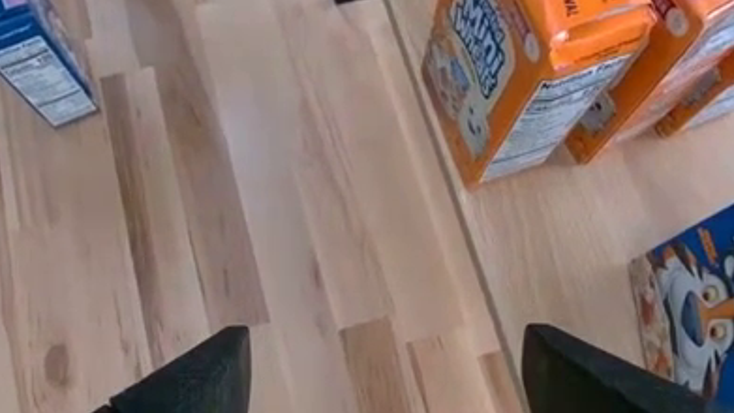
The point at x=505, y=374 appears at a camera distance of 17 in.
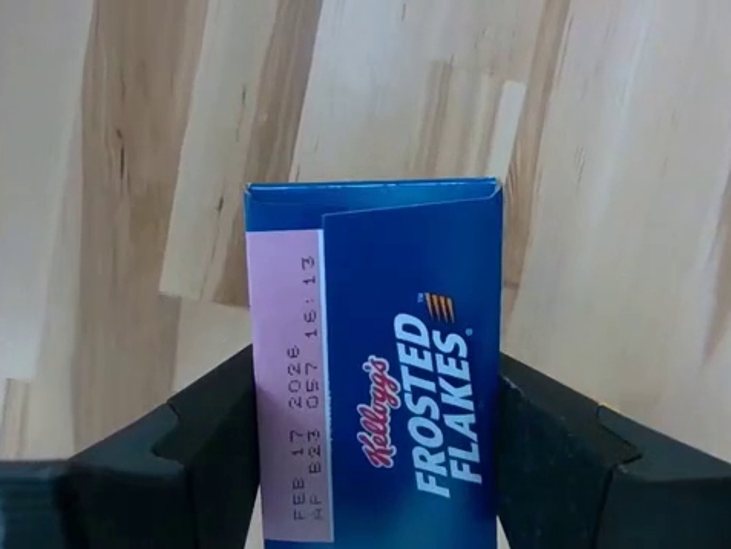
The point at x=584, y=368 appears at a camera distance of 9 in.
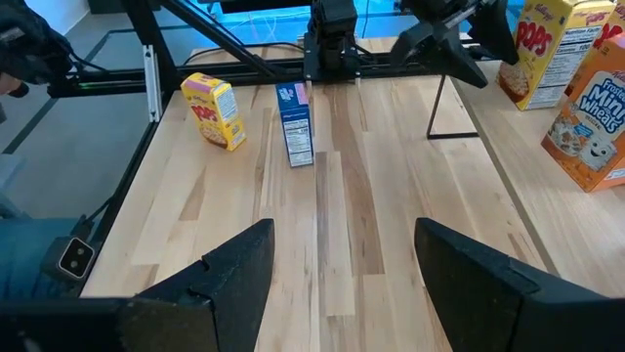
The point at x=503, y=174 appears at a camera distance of 13 in.
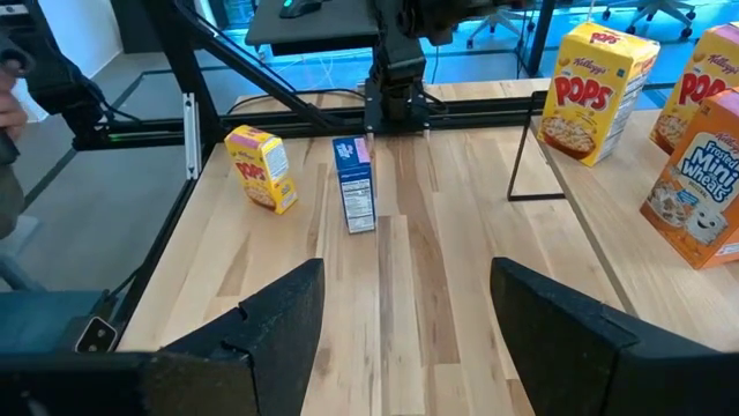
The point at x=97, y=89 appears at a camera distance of 28 in.
